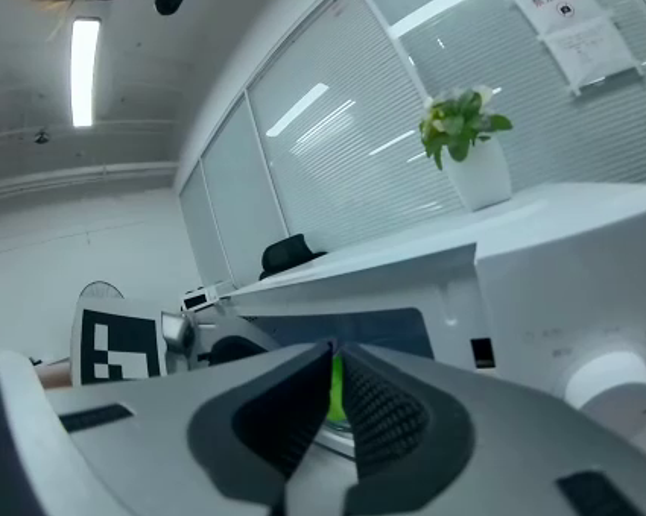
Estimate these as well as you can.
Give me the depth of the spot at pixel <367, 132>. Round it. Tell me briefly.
It's roughly 95cm from the lens.
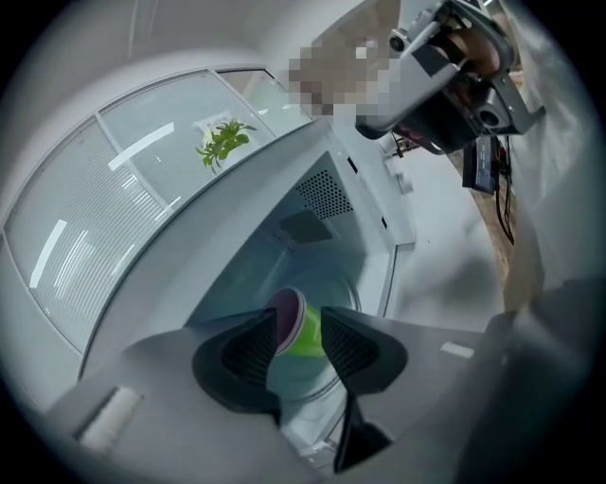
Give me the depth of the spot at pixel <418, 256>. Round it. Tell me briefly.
It's roughly 21cm from the lens.
